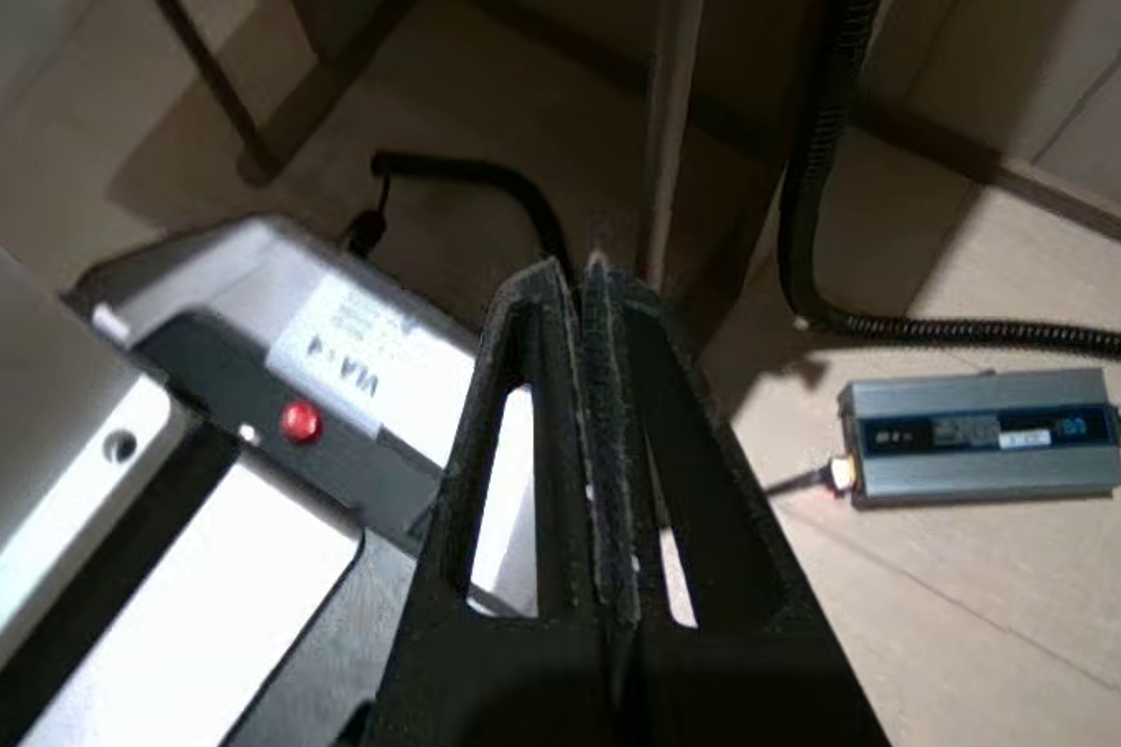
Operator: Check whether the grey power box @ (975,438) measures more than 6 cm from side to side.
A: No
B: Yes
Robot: B
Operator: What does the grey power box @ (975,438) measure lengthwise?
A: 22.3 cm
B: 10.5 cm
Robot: A
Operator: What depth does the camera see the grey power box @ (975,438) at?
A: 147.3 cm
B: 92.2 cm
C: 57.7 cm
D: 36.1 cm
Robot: B
